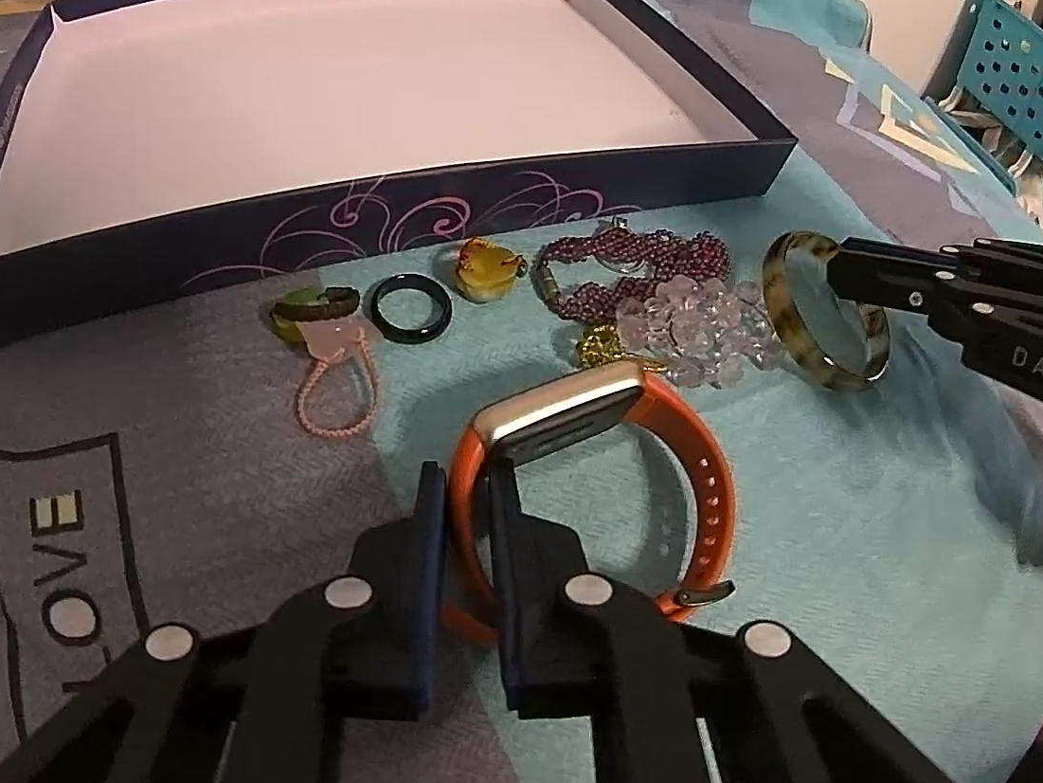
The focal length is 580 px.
> Compared to the orange watch near (692, 460), does the dark blue shallow box near (361, 213) lie to the left or the right in this wrist-camera image?
Left
> is a 8 mm opening between the fingers too small for the yellow charm near (484, 272)? Write 1 for yes and 0 for no.
1
> The yellow charm near (484, 272) is the target. Which way does the orange watch near (692, 460) have to move in the image to reach it, right or left?
Left
